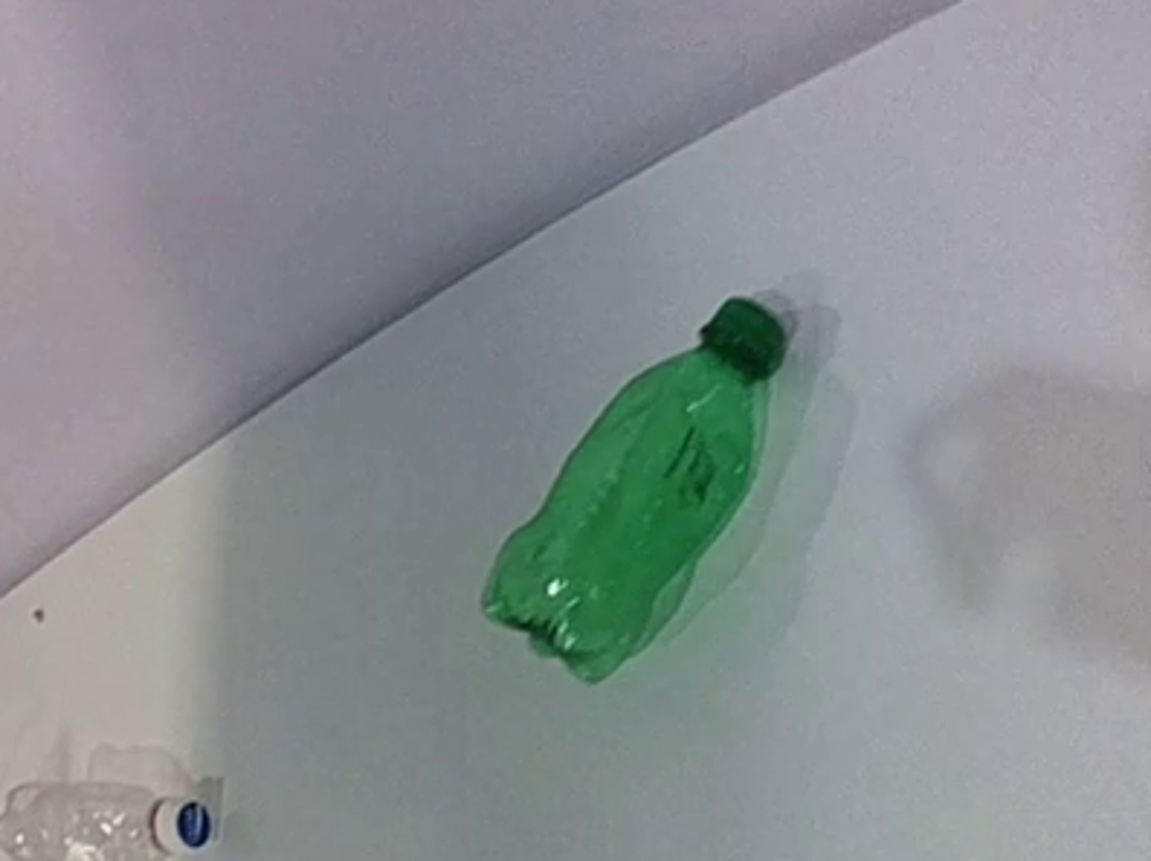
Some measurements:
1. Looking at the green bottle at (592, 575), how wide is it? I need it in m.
0.060 meters
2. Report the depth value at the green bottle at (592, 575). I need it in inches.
13.5 inches
